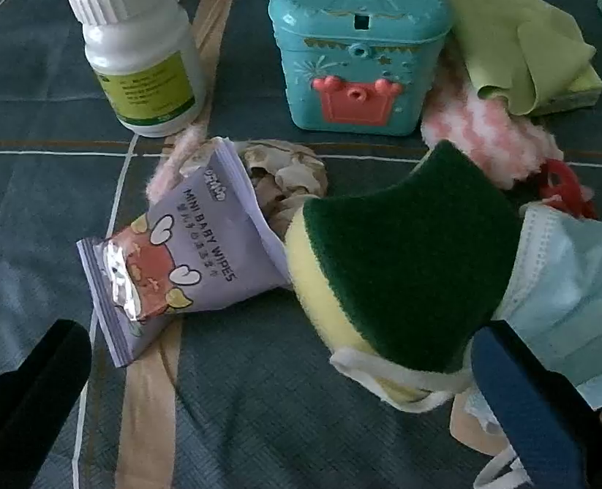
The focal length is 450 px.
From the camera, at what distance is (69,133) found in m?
0.250

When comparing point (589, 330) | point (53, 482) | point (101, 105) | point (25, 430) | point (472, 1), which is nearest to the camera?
point (25, 430)

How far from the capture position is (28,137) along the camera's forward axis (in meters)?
0.250

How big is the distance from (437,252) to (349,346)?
0.150 feet

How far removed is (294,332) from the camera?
19.3 cm

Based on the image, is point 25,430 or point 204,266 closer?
point 25,430

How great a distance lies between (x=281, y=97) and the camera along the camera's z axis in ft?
0.832

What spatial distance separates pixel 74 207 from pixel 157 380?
109 millimetres

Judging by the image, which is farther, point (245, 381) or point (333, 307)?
point (245, 381)

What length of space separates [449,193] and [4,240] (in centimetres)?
23.3

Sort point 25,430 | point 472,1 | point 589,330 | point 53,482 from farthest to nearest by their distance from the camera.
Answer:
point 472,1 → point 53,482 → point 589,330 → point 25,430

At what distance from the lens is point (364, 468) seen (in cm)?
16.5

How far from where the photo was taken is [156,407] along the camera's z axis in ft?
0.590

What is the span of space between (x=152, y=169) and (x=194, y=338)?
0.325 ft

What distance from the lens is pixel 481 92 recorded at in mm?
189

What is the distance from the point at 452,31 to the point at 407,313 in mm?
157

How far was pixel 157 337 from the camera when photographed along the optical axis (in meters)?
0.194

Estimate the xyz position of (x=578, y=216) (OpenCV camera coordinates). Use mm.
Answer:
(134, -10, 187)

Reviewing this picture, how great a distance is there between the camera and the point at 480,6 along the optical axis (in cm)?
22.5

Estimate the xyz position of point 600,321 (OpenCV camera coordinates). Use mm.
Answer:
(93, 26, 116)

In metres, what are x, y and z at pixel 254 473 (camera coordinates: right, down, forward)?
(-0.018, 0.094, 0.166)

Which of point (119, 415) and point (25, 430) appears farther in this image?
point (119, 415)

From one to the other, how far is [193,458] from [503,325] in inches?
5.30
